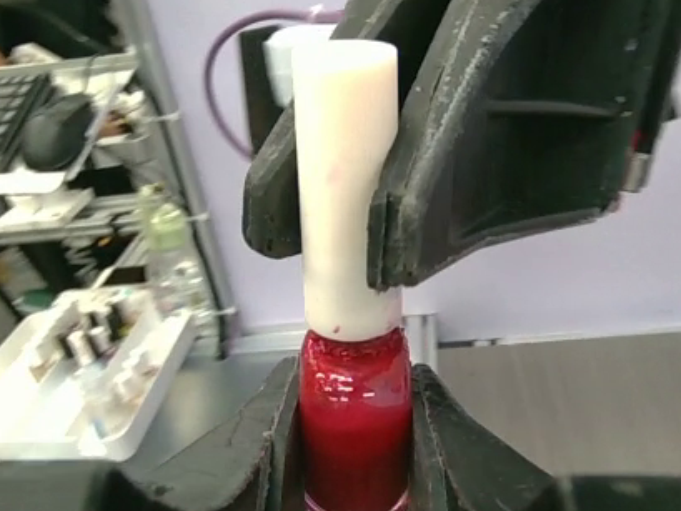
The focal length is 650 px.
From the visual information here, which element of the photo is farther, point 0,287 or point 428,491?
point 0,287

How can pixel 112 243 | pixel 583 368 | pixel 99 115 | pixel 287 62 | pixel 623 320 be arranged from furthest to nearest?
pixel 112 243 > pixel 623 320 > pixel 583 368 > pixel 99 115 > pixel 287 62

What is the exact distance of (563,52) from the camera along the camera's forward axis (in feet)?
0.444

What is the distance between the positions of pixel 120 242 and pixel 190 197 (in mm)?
575

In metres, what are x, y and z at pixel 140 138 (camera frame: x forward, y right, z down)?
(0.799, -0.238, -0.138)

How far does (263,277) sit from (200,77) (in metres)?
0.275

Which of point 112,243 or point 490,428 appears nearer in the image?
point 490,428

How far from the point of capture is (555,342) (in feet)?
2.697

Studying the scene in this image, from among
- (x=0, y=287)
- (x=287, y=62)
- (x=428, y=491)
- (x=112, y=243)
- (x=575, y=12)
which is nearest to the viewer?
(x=428, y=491)

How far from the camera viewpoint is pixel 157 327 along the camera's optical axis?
3.076 ft

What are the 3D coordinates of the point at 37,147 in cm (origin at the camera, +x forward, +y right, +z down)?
(65.1, -29.3, -10.4)

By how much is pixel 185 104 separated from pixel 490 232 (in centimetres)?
71.2

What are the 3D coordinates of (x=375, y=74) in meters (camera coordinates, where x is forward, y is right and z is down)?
(0.090, 0.005, -0.025)

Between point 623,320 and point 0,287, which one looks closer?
point 623,320

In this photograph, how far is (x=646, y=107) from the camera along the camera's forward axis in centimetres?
14.3

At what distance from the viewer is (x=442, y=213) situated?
0.350 feet

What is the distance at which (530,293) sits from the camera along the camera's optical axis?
886mm

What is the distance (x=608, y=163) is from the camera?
5.52 inches

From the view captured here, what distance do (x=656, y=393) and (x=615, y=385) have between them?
4.6 centimetres

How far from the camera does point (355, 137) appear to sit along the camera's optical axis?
0.092m

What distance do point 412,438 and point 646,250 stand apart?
32.10 inches

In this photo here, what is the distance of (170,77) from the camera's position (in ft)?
2.531

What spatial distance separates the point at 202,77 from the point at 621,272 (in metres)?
0.585
